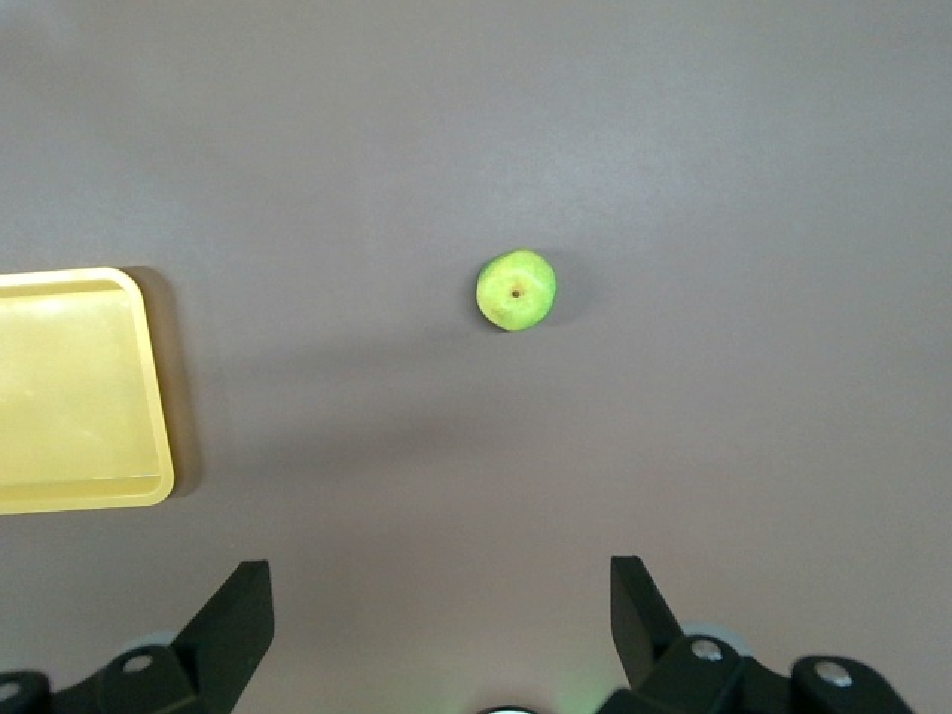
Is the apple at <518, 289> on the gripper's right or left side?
right

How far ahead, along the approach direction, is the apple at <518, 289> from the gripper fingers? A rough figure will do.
39 centimeters

